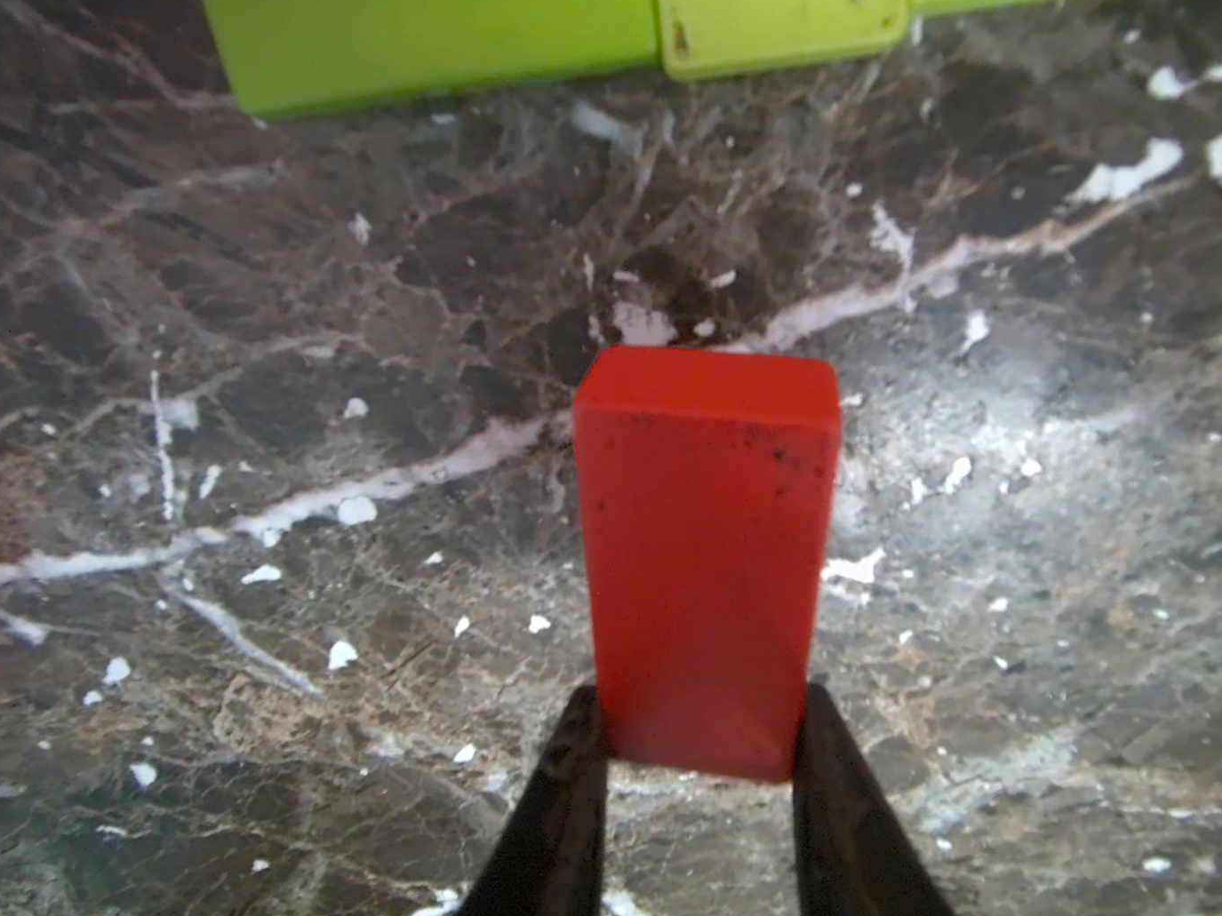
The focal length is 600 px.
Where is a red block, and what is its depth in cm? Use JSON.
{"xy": [706, 434], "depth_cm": 6.4}
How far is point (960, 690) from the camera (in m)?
0.12
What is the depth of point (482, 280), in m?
0.10
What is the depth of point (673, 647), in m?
0.08
